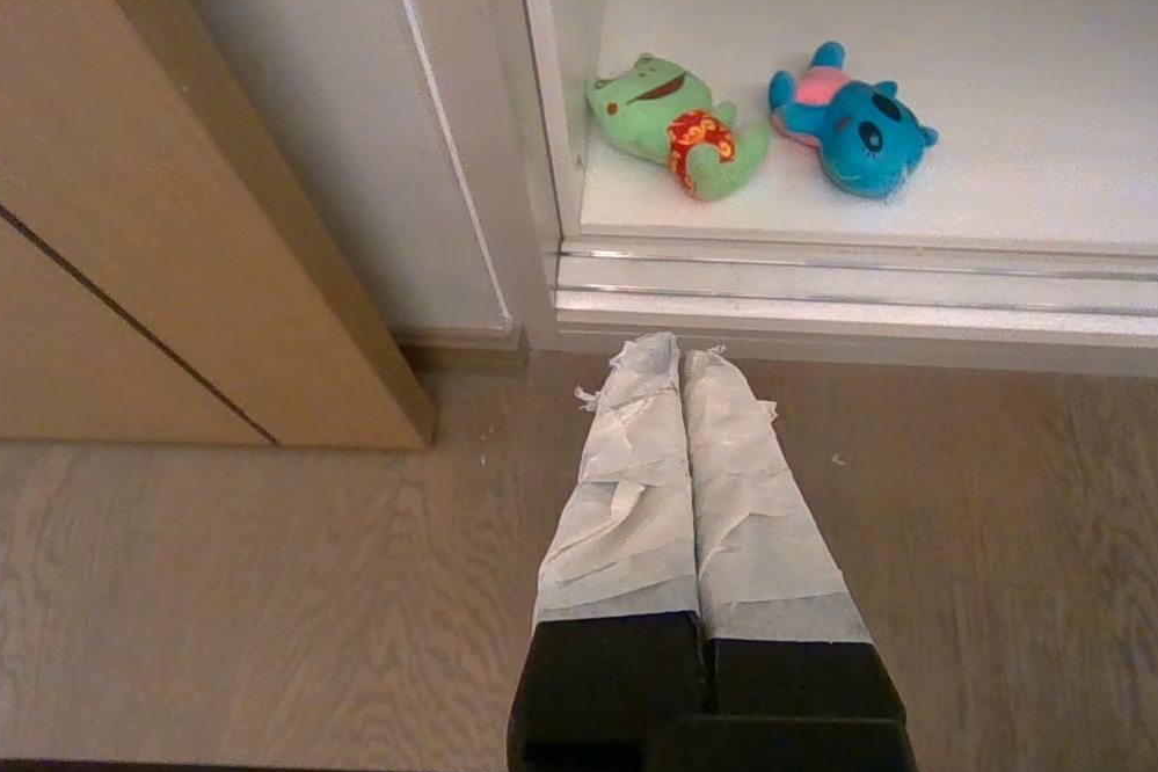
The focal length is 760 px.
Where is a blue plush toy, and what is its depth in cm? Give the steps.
Location: (845, 115)
Opposite edges: (803, 74), (908, 175)
Span in the image = sqrt((908 - 803)**2 + (175 - 74)**2) = 146 px
True span ~ 15.0 cm
Distance = focal length * true span / span in the image = 760 * 15.0 / 146 = 78.1 cm
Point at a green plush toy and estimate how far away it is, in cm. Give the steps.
Location: (664, 123)
Opposite edges: (607, 78), (751, 175)
Span in the image = sqrt((751 - 607)**2 + (175 - 78)**2) = 174 px
True span ~ 17.9 cm
Distance = focal length * true span / span in the image = 760 * 17.9 / 174 = 78.2 cm
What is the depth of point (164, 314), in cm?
53.7
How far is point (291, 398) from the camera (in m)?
0.655
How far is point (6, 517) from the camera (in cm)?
77.7
